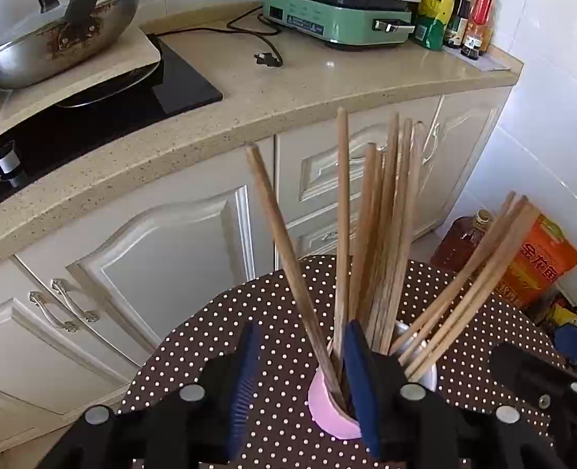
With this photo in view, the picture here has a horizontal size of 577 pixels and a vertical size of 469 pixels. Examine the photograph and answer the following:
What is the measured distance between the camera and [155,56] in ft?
1.205

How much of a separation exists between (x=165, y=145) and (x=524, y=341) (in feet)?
1.643

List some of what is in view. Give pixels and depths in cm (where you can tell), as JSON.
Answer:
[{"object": "kitchen counter", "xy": [297, 94], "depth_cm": 43.7}, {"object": "green cooker", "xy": [337, 6], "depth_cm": 49.9}, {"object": "wok", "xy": [57, 37]}, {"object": "chopsticks", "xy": [379, 236], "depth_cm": 18.0}]

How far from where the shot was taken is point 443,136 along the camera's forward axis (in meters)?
0.712

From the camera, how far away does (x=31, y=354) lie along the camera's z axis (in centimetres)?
43.3

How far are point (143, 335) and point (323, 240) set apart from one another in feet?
1.514

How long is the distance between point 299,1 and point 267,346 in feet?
2.124

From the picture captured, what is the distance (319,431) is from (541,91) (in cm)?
99.9

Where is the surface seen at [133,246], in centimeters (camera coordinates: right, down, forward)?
(-22.9, 1.6, 43.3)

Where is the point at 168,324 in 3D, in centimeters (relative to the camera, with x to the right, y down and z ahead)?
(-25.8, 19.1, 63.5)

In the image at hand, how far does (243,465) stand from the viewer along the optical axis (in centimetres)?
23.0

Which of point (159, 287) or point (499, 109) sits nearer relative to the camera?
point (159, 287)

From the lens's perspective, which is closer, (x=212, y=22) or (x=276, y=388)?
(x=276, y=388)

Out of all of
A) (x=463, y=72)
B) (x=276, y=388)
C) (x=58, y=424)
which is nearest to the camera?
(x=276, y=388)

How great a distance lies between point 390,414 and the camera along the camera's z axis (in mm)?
69

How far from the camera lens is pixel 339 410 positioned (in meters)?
0.174

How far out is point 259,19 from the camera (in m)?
0.706

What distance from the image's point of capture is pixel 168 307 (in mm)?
592
